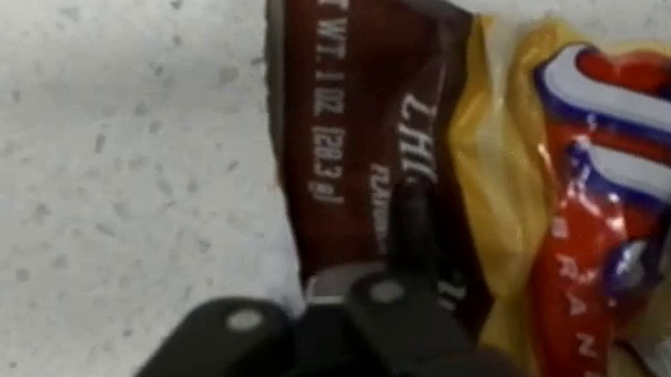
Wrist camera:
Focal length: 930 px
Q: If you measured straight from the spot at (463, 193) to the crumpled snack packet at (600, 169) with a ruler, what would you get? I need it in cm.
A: Roughly 2.3 cm
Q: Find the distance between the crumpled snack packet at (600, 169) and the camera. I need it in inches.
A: Roughly 5.8 in
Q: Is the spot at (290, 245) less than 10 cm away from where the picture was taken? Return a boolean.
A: False
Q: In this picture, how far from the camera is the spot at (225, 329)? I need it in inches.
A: Roughly 4.6 in
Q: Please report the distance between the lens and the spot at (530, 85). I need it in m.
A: Roughly 0.152 m
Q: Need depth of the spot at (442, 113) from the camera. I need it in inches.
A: Roughly 6.1 in
